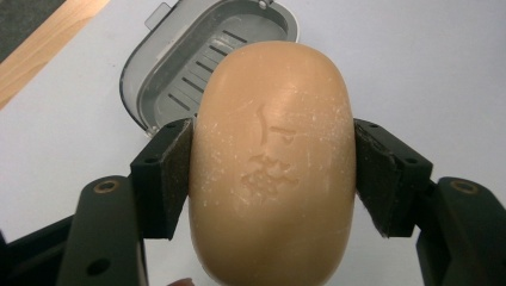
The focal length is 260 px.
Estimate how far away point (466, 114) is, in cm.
20.1
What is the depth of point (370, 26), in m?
0.22
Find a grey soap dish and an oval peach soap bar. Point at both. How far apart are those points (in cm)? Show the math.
Grey soap dish: at (208, 26), depth ≈ 19.7 cm
Oval peach soap bar: at (272, 163), depth ≈ 7.6 cm
Difference across the image ≈ 10.3 cm
Depth difference = 19.7 - 7.6 = 12.1 cm
Total distance = √(difference across the image² + depth difference²) = √(10.3² + 12.1²) = 15.9 cm
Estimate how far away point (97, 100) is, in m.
0.23
